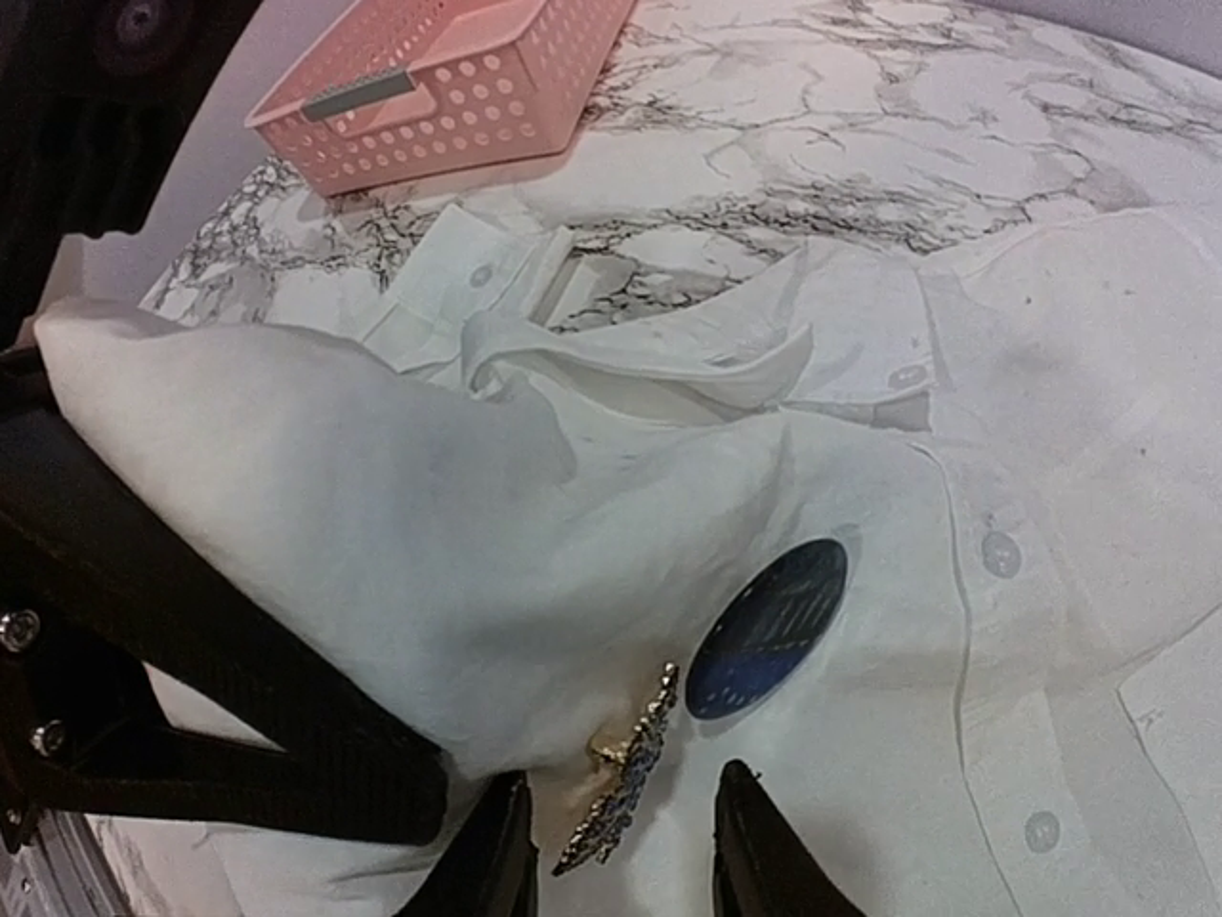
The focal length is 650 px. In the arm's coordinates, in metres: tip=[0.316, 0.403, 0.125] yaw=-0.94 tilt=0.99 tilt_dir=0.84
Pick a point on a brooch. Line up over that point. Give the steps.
Brooch: at (634, 759)
Where the gripper would land: (645, 792)
Gap right in the image ≈ -0.002 m
Gap up in the image ≈ 0.006 m
Image right, in the arm's axes = (cos(yaw), sin(yaw)) = (cos(-0.94), sin(-0.94)) = (0.590, -0.808)
Image up, in the arm's axes = (-sin(yaw), cos(yaw)) = (0.808, 0.590)
Move = gap right × image right + gap up × image up = -0.002 × (0.590, -0.808) + 0.006 × (0.808, 0.590) = (0.004, 0.005) m
New position = tip + move = (0.316, 0.403) + (0.004, 0.005) = (0.320, 0.408) m
Length of the move = √(0.004² + 0.005²) = 0.006 m
Lined up before moving (within 0.02 m)? 0.006 < 0.02, so yes
